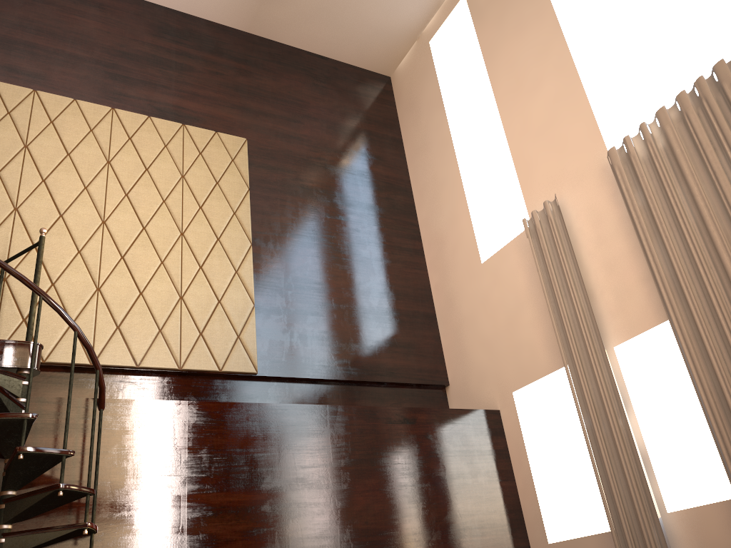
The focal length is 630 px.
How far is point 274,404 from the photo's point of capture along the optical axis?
428cm

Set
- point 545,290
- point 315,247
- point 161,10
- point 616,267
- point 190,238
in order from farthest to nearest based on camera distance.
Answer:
point 161,10, point 315,247, point 190,238, point 545,290, point 616,267

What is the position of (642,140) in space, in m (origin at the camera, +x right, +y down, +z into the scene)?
(1.84, -0.89, 4.19)

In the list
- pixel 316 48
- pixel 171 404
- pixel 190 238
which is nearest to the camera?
pixel 171 404

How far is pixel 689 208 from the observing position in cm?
385

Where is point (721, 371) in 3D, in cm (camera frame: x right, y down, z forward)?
(196, 54, 349)

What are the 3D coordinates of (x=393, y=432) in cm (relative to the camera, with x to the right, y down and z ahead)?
(21, 116, 462)

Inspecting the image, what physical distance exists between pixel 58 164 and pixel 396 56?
4.01 meters

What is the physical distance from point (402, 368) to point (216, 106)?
10.0 ft

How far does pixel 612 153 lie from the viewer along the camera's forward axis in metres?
4.35

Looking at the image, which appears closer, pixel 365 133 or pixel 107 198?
pixel 107 198

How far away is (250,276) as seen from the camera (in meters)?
5.33

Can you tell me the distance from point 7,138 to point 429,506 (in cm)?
420

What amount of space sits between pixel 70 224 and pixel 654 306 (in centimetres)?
418

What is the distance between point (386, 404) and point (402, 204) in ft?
7.28

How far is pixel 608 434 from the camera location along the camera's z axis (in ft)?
13.6

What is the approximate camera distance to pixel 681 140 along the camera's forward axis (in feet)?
13.0

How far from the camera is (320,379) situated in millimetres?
5250

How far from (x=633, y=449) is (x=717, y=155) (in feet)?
6.08

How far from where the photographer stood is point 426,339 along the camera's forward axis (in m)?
5.96

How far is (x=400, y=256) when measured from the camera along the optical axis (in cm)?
630

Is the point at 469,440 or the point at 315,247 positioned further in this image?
the point at 315,247

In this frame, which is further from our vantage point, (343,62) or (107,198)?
(343,62)
